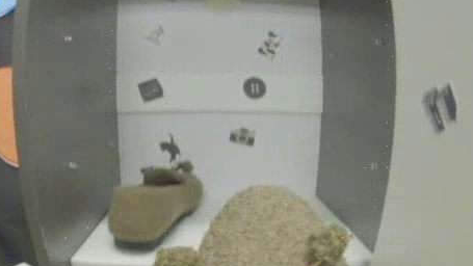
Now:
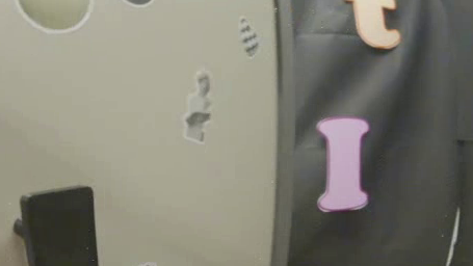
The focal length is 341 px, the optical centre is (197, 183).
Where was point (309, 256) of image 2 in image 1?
hidden
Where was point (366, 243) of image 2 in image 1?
hidden
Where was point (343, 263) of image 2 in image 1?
hidden
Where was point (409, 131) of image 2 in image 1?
hidden
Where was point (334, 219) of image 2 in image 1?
hidden
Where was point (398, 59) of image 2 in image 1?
hidden
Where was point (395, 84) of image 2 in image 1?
hidden
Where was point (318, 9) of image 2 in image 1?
out of view
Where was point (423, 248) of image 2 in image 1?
out of view
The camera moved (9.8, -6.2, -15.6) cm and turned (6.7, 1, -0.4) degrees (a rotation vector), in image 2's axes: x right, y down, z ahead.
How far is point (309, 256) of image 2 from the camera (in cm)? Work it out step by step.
Same point in image 1: hidden, so can't triangulate
Depth ≈ 103.5 cm
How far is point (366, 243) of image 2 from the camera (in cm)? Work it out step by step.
Same point in image 1: hidden, so can't triangulate
Depth ≈ 102.0 cm
